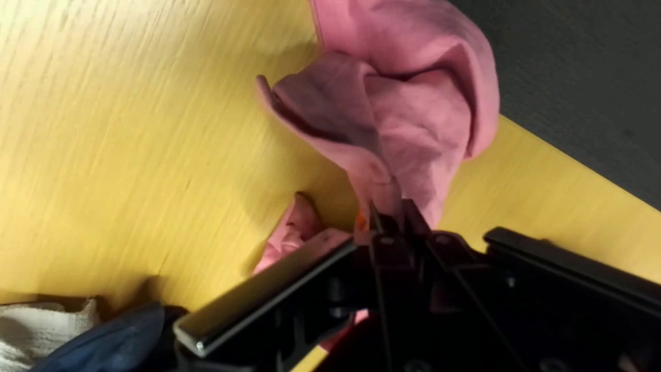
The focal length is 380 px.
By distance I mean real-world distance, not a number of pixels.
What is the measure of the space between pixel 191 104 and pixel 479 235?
262 millimetres

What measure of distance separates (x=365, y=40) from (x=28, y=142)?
0.21m

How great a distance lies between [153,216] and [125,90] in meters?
0.09

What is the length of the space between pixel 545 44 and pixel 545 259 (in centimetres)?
105.2

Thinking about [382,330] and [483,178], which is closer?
[382,330]

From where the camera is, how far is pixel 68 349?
0.699ft

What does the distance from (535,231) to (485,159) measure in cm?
9.9

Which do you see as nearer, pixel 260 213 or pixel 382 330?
pixel 382 330

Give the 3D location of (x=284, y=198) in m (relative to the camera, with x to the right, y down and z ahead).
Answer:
(-0.035, 0.008, 0.281)

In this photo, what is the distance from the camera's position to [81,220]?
0.25 meters

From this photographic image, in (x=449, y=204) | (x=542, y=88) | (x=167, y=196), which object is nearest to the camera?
(x=167, y=196)

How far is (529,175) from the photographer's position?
0.34m

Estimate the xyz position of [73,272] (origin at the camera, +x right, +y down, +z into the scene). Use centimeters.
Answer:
(-17.9, 5.9, 26.3)

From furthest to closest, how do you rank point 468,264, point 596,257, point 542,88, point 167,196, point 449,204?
point 542,88 → point 596,257 → point 449,204 → point 167,196 → point 468,264

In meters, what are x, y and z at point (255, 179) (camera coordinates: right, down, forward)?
(-0.054, -0.006, 0.271)

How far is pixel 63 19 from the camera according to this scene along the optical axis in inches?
8.39

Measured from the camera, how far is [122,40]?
224 millimetres

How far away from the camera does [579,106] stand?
1063 mm

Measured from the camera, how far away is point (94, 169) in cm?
24.4

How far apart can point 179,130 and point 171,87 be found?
0.089 feet

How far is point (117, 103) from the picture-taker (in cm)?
23.5

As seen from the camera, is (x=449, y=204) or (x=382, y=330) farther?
(x=449, y=204)

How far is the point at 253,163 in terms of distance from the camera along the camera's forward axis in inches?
10.50
